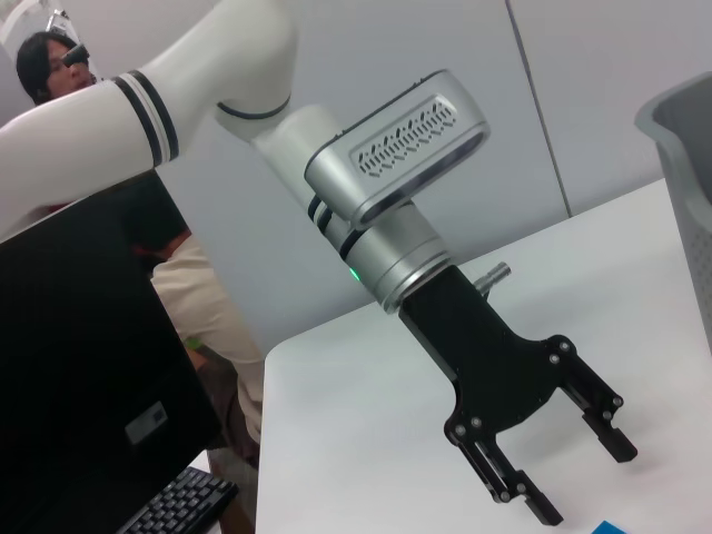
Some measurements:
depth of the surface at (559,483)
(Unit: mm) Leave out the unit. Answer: 435
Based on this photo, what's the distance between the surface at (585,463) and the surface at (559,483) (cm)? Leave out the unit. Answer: 2
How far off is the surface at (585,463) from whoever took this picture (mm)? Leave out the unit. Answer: 439
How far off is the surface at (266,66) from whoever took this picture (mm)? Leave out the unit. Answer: 411
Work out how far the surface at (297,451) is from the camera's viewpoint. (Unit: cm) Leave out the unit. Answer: 58
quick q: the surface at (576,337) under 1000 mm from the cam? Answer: yes
